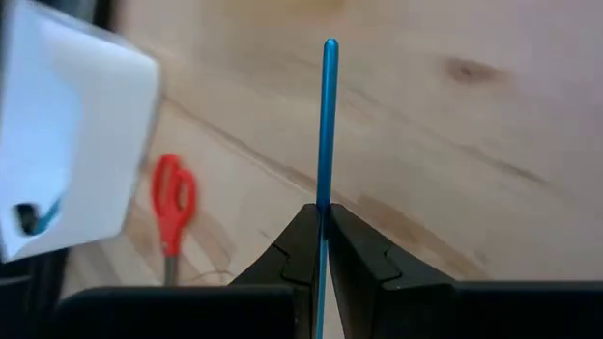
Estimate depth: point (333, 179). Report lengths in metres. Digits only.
0.155
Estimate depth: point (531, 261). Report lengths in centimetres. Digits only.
10.5
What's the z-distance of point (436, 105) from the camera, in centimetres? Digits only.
12.6
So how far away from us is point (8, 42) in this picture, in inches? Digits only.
11.3
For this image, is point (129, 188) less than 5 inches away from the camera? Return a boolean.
False
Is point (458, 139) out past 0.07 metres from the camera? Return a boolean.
True
